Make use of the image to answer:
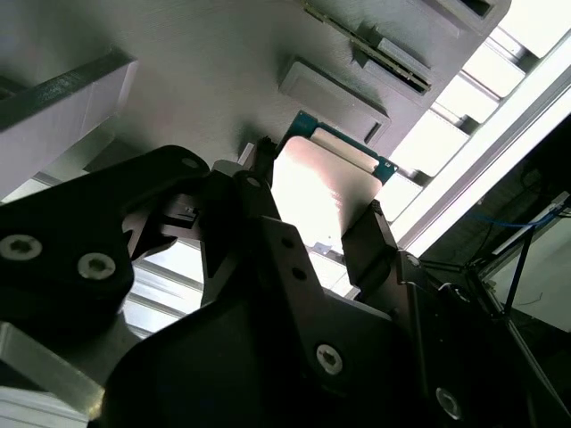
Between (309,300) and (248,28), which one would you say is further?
(248,28)

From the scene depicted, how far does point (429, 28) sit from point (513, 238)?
1.02 meters

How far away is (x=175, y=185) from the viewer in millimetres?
100

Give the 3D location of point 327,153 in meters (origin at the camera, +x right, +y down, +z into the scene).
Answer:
(0.017, -0.022, 0.135)

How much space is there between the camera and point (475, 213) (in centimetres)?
122.2

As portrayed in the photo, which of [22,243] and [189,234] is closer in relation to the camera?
[22,243]

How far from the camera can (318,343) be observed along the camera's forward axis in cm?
6.6

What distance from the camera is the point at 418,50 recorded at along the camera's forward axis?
168mm

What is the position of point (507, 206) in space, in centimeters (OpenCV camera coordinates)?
(76.3, -2.1, 120.0)

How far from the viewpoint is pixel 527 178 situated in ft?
3.71

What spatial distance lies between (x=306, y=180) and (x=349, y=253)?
0.04 meters

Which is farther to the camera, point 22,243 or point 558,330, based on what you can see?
point 558,330

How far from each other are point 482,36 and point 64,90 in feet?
0.59

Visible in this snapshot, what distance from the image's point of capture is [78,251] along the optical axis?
66 millimetres

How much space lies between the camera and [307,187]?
0.14 metres

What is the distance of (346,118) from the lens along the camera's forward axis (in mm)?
180

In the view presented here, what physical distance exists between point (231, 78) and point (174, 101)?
0.110 ft
